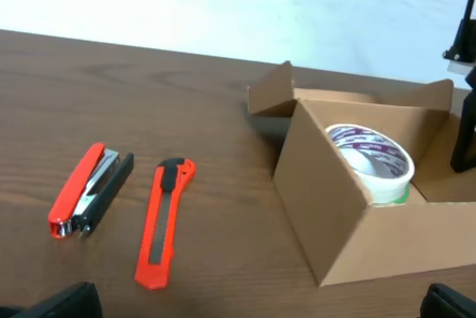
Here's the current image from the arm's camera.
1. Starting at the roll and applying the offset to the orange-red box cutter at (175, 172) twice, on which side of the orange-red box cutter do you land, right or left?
Left
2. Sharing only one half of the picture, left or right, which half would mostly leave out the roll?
Left
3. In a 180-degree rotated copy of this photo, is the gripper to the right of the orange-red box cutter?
No
